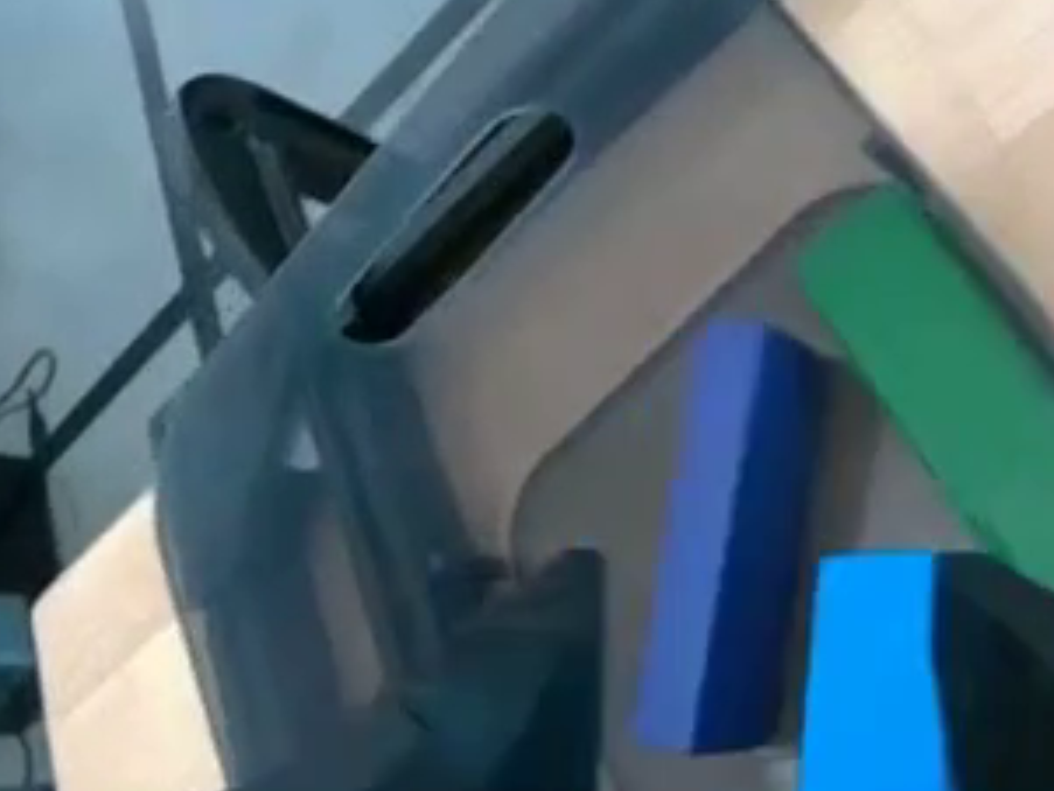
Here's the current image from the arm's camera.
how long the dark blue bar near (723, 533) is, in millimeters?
around 76 mm
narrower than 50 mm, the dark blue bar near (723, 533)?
yes
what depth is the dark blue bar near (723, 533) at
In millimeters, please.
195 mm, roughly.
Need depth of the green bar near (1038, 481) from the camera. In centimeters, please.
Maybe 16.7 cm.
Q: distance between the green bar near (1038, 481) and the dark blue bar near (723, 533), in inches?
Around 2.1 in.
